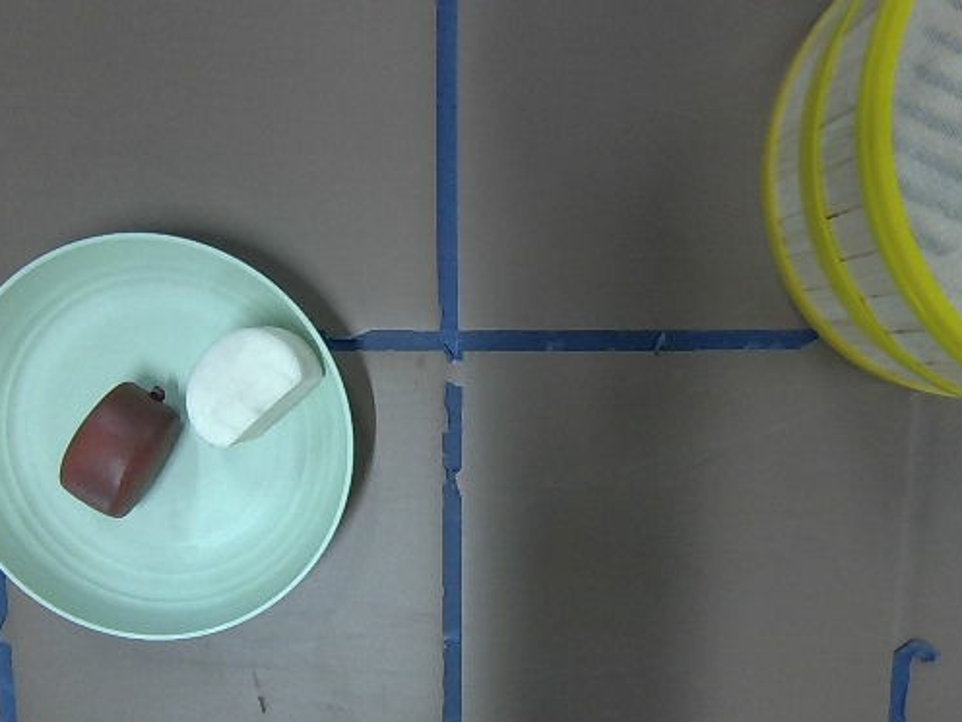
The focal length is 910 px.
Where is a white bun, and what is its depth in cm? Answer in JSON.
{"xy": [253, 387], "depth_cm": 41.5}
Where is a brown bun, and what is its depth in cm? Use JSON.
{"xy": [121, 449], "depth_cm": 42.2}
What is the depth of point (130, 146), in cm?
44.2
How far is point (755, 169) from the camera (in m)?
0.440
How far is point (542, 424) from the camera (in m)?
0.464
